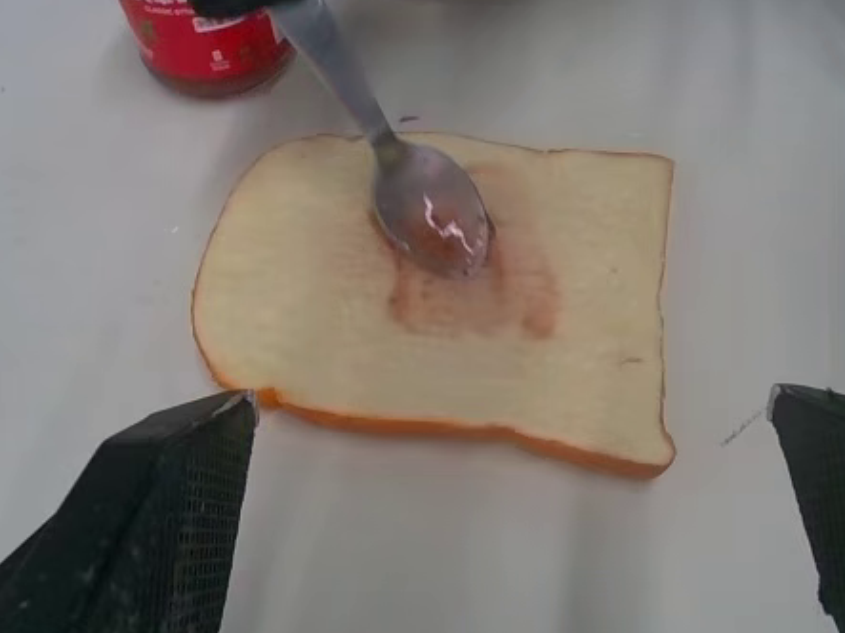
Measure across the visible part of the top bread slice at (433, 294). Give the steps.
Physical size ≈ 14.4 cm
Edge pixels: (199, 272), (661, 317)
Size in pixels = sqrt((661 - 199)^2 + (317 - 272)^2) = 464 px
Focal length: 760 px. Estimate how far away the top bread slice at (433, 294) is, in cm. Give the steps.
Depth = focal length * physical size / size in pixels = 760 * 14.4 / 464 = 23.6 cm
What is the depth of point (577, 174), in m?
0.253
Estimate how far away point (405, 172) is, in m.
0.231
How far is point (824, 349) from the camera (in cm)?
23.4
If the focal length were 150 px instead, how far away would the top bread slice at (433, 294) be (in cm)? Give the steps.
Depth = focal length * physical size / size in pixels = 150 * 14.4 / 464 = 4.7 cm
